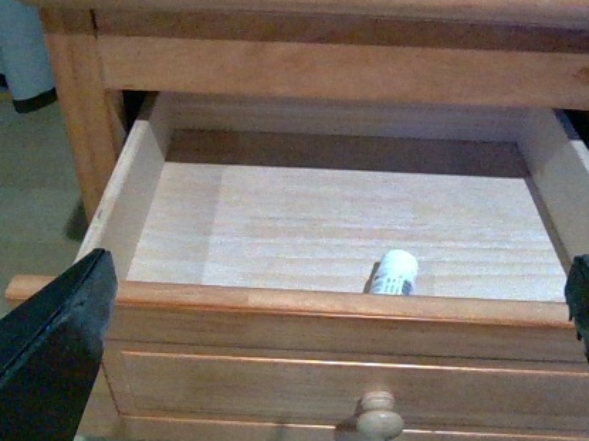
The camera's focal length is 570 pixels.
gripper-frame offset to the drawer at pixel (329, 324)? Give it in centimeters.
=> 1.2 cm right; 13.7 cm down; 11.8 cm forward
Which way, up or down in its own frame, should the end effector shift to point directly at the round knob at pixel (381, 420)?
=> down
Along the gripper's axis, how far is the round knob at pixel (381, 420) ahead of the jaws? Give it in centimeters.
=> 11.2 cm
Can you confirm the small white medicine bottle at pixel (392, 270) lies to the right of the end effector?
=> yes
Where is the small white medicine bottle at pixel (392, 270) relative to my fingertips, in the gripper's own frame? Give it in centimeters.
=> 6.4 cm right; 19.7 cm down; 22.4 cm forward
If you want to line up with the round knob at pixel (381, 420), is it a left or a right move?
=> right
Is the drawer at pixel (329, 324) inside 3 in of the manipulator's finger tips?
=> no
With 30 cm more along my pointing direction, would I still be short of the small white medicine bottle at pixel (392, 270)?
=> no
